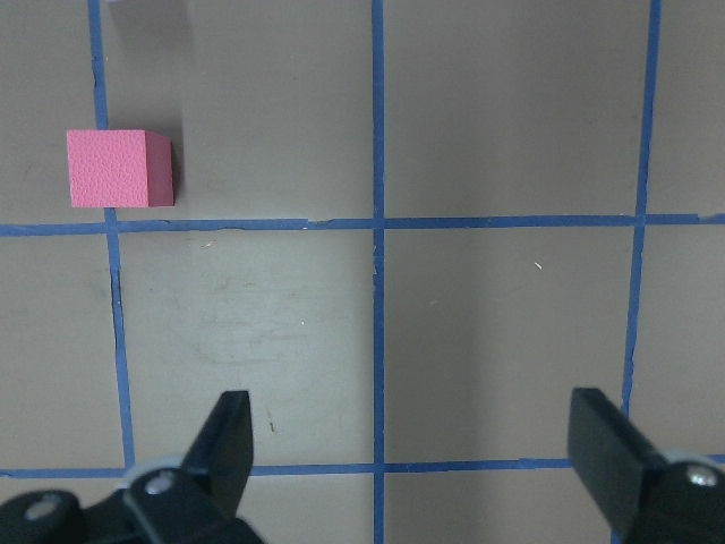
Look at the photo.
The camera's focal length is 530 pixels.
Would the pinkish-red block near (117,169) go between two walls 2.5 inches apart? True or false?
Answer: false
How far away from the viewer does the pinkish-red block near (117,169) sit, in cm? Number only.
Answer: 40.9
